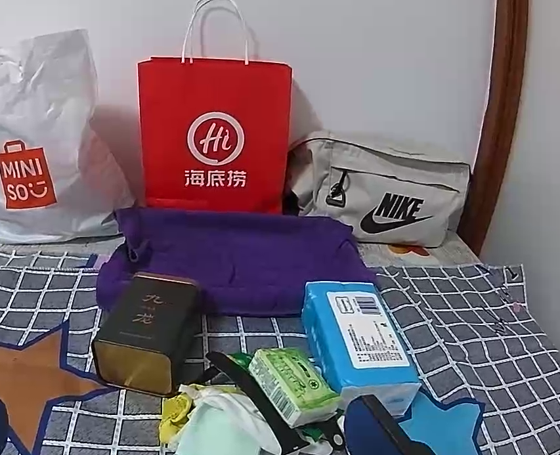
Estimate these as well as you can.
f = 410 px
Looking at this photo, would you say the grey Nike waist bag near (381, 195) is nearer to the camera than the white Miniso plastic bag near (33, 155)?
No
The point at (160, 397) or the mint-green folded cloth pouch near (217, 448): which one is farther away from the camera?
point at (160, 397)
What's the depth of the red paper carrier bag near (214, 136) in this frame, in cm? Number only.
59.9
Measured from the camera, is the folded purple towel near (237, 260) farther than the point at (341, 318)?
Yes
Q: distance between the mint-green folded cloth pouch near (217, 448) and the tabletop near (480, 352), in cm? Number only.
38.1
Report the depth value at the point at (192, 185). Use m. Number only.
0.630
